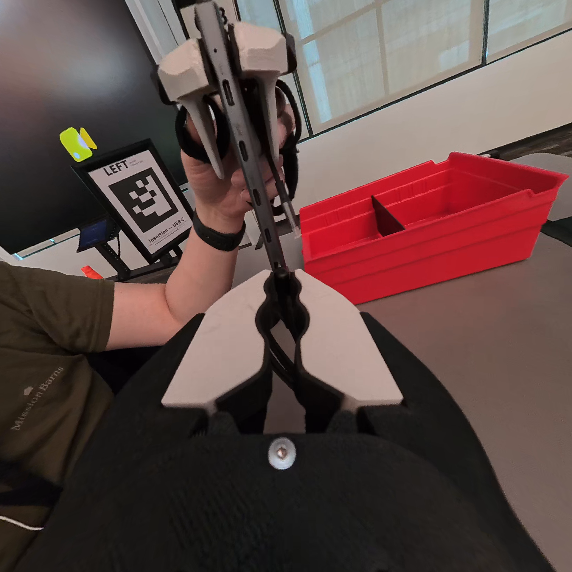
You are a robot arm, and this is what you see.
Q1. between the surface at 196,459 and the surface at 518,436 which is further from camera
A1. the surface at 518,436

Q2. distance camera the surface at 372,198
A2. 44.7cm

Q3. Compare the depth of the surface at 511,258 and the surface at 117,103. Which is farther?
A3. the surface at 117,103

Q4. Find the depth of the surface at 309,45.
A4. 210.2cm

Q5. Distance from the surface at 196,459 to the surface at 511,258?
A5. 40.2cm

